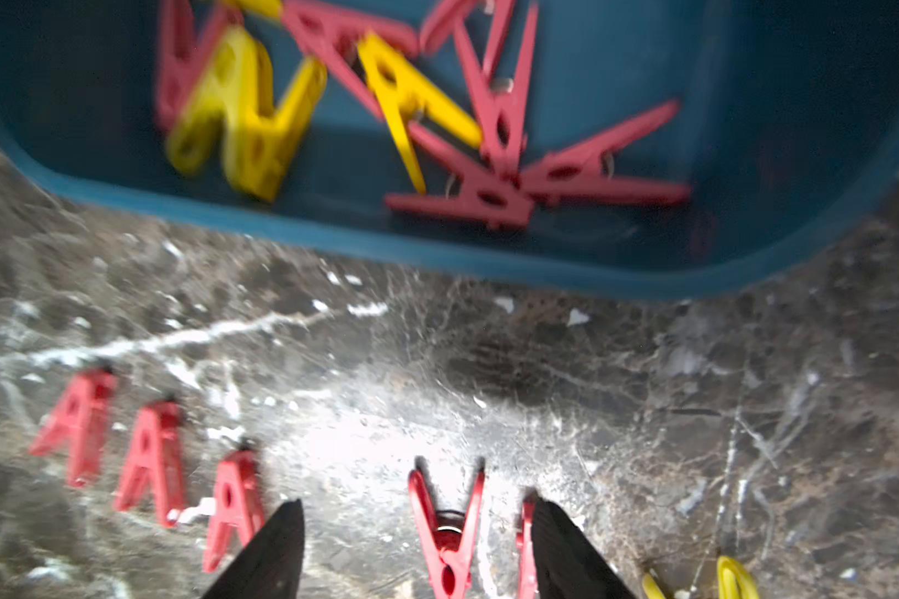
Question: what's the side-to-side gap from the fingers to the red clothespin at (446, 549)
Answer in metres. Answer in a sentence.
Answer: It comes to 0.012 metres to the right.

Question: How far forward of the tool tip is the red clothespin at (446, 549), along the tool axis? Answer in metres. Tell me briefly.
Answer: About 0.032 metres, forward only.

